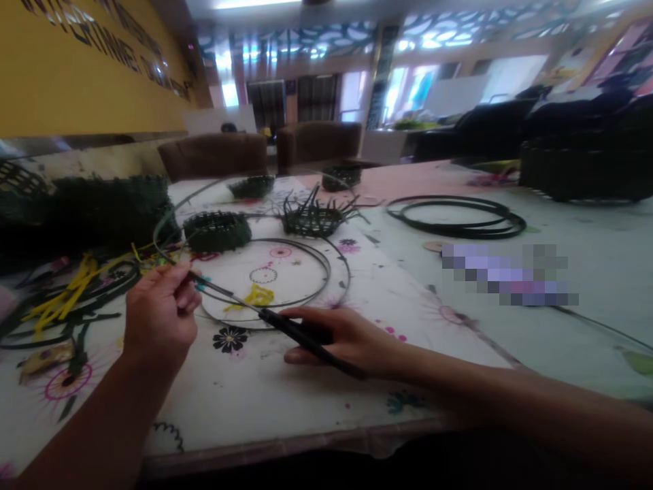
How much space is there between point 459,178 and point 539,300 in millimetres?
763

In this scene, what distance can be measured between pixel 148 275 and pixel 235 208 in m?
0.602

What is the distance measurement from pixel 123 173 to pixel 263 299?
4.641 ft

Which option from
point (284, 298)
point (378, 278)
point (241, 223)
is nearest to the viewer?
point (284, 298)

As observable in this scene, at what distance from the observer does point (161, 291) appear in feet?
0.541

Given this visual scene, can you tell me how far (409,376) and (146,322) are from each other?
0.239 meters

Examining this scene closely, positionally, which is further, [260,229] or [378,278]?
[260,229]

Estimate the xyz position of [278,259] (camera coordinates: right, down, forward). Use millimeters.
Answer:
(-108, 42, 463)

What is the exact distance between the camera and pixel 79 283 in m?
0.309

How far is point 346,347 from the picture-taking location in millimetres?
211

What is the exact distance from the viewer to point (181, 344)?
0.168 metres

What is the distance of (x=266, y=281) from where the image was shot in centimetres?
39.5

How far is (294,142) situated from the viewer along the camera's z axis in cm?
154.5

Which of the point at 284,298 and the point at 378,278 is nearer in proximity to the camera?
the point at 284,298

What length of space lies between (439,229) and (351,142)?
1450mm

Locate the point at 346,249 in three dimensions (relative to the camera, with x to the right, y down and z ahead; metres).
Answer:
(0.038, 0.013, 0.511)

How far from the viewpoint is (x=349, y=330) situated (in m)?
0.219

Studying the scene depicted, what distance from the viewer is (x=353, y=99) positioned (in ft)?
15.020

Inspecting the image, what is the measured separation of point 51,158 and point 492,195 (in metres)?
1.546

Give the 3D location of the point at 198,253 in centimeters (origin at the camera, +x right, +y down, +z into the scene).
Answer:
(-31.1, 2.8, 45.7)

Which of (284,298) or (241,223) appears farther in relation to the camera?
(241,223)

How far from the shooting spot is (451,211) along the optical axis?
0.734 meters

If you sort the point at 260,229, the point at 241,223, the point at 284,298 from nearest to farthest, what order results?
1. the point at 284,298
2. the point at 241,223
3. the point at 260,229
